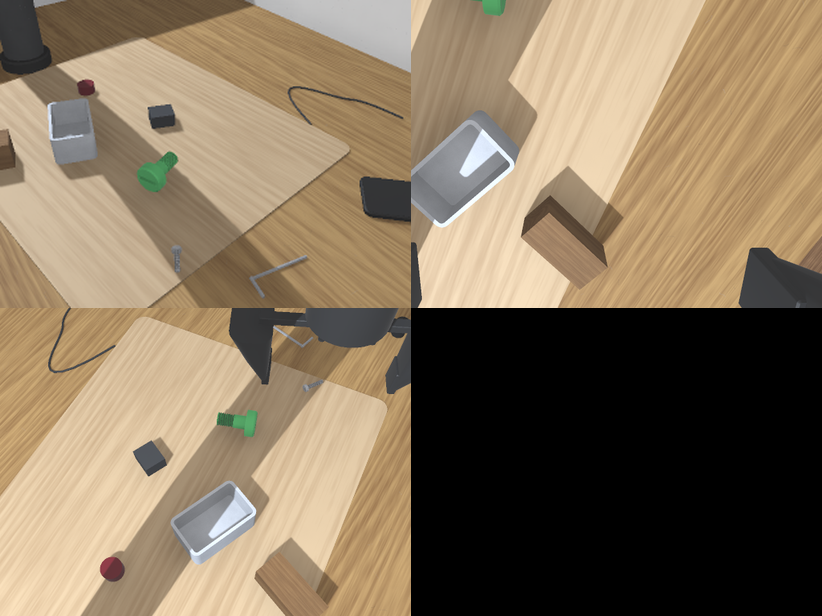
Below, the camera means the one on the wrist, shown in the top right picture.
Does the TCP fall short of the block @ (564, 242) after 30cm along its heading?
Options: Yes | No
No
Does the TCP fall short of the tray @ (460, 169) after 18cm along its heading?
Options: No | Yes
Yes
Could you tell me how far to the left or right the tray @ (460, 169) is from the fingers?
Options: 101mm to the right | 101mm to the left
101mm to the left
